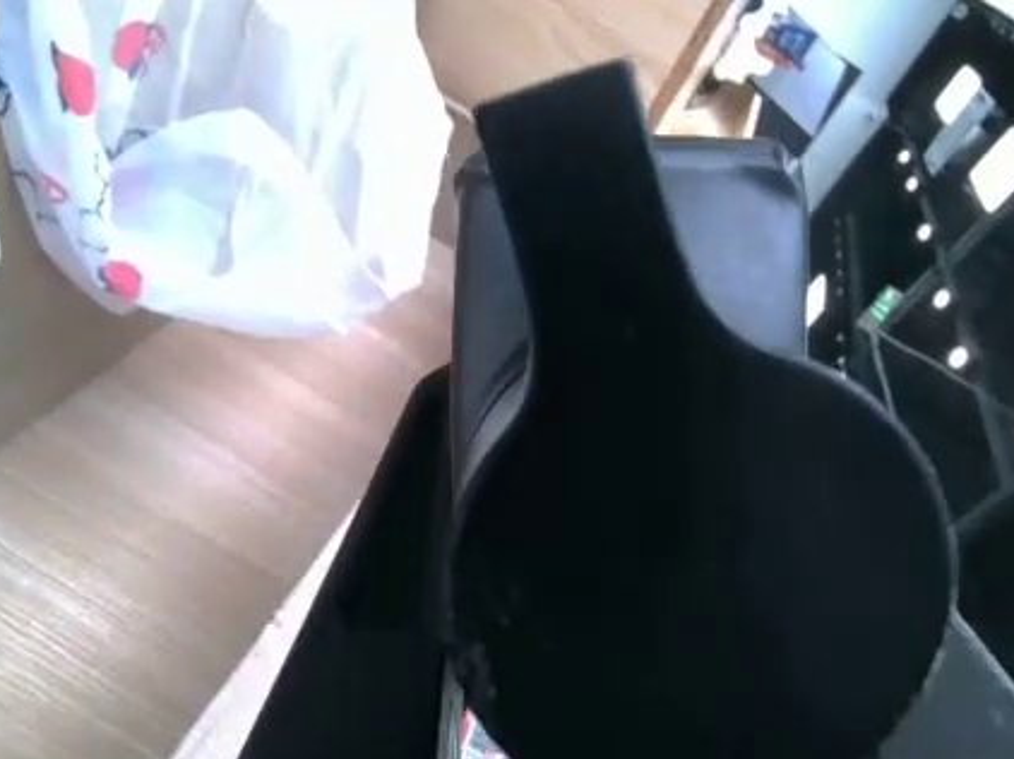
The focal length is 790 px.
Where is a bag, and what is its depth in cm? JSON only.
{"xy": [227, 123], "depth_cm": 51.3}
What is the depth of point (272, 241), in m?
0.546
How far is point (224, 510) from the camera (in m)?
0.563
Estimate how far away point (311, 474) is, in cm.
61.5
